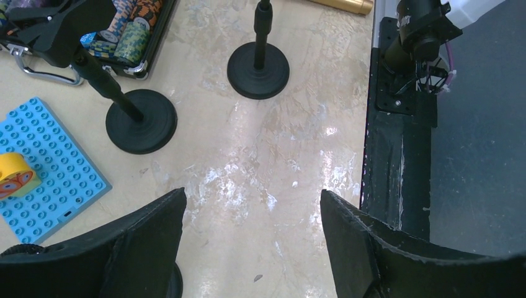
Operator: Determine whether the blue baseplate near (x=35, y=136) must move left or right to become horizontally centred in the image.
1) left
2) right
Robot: 2
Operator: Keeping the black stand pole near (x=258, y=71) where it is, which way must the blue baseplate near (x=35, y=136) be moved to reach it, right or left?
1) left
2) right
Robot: 2
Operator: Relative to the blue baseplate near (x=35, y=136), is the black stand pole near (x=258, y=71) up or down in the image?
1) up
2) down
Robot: 1
